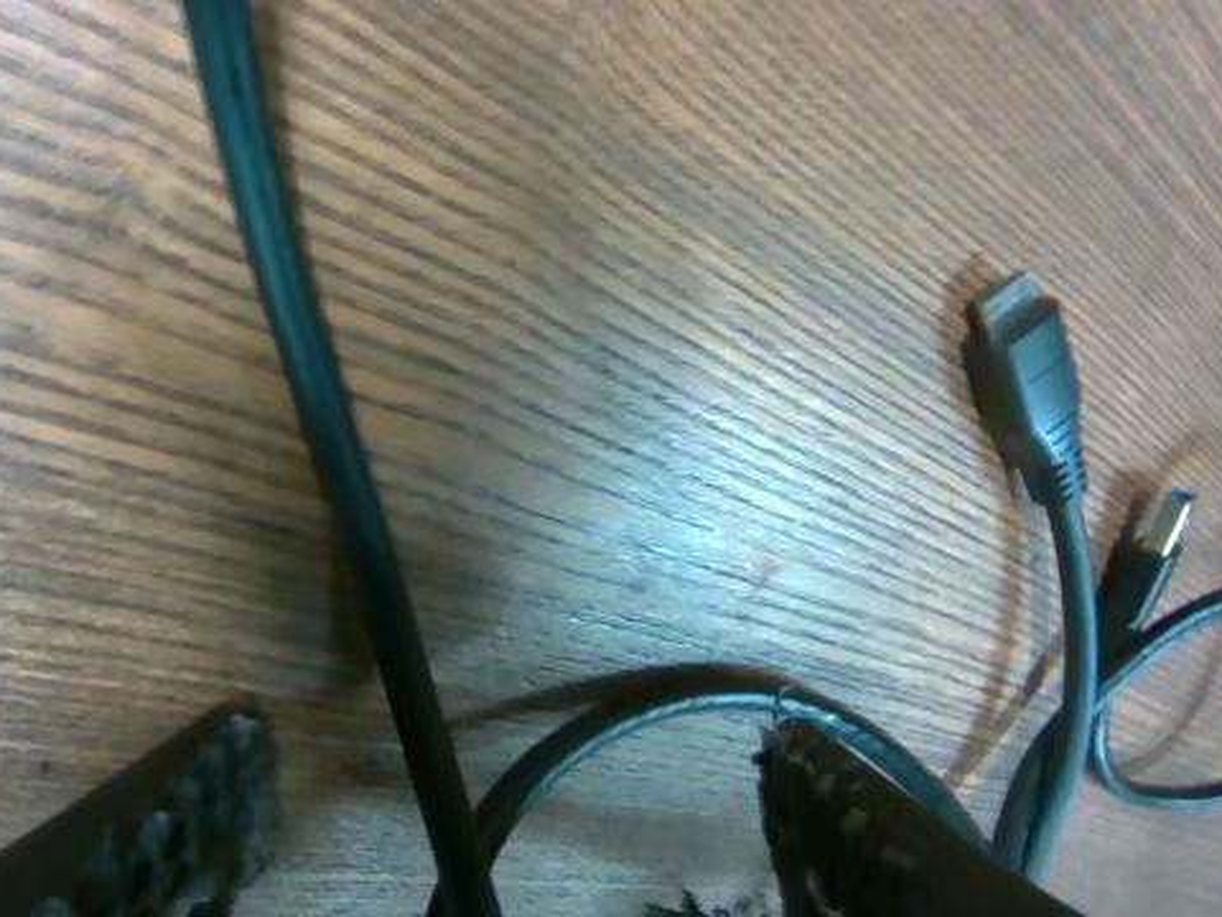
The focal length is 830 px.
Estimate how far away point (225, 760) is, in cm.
8.5
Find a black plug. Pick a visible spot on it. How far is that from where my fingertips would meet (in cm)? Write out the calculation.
Where the fingertips would meet: pixel (512, 753), depth: about 9.5 cm
Black plug: pixel (1019, 360), depth: about 13.7 cm
Forward = object depth - fingertip depth = 13.7 - 9.5 = 4.2 cm
Right of the fingertips: about 8.5 cm
Down from the fingertips: about -5.1 cm
Total distance = sqrt(forward^2 + right^2 + down^2) = sqrt(4.2^2 + 8.5^2 + (-5.1)^2) = 10.8 cm
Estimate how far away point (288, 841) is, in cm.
10.4
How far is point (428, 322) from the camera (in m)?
0.095
